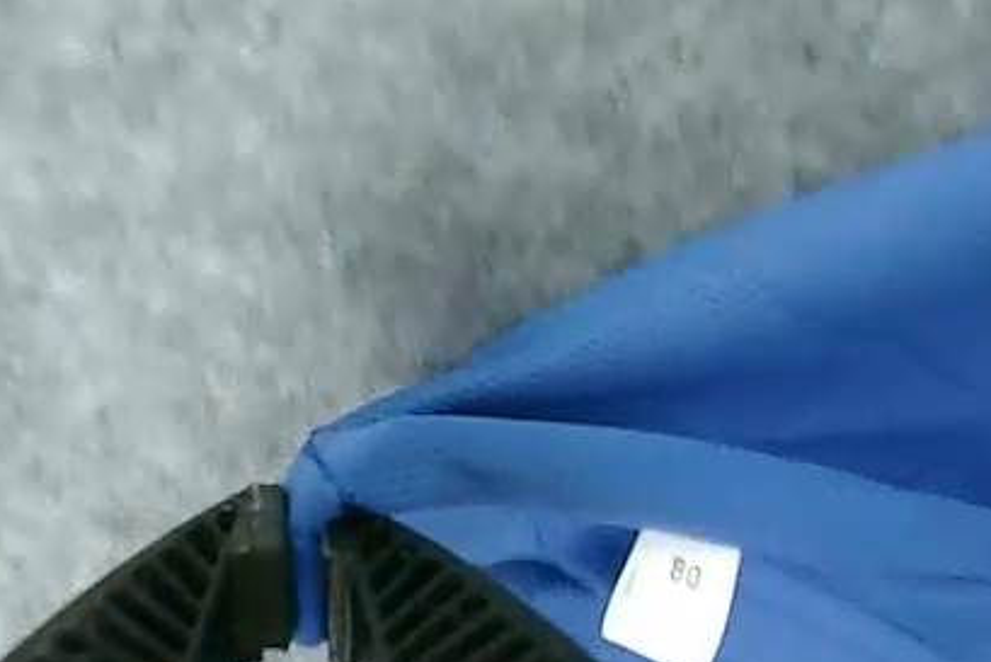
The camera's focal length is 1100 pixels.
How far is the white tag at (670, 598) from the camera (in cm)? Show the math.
Physical span ≈ 1.7 cm
Edges: (619, 581), (727, 617)
Apparent span = √((727 - 619)² + (617 - 581)²) = 114 px
Depth = focal length · physical span / apparent span = 1100 · 1.7 / 114 = 16.4 cm
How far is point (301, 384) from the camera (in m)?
0.162
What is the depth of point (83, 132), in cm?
14.1
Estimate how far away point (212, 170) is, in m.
0.145
